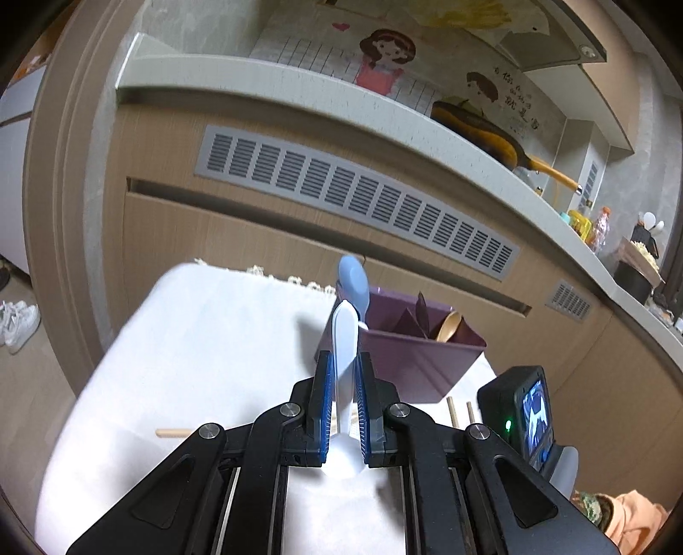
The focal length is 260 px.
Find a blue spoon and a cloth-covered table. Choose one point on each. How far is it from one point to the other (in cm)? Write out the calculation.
Blue spoon: pixel (353, 277), depth ≈ 27.1 cm
Cloth-covered table: pixel (192, 342), depth ≈ 25.3 cm
Offset across the image ≈ 19.0 cm
Depth offset = 27.1 - 25.3 = 1.8 cm
Straight-line distance = sqrt(offset across the image^2 + depth offset^2) = sqrt(19.0^2 + 1.8^2) = 19.1 cm
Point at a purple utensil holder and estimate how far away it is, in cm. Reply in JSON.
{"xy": [405, 362], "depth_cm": 25.0}
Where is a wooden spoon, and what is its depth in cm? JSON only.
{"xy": [448, 326], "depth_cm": 32.5}
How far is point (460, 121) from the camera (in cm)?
49.8
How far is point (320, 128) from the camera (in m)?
0.311
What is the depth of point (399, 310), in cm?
31.0
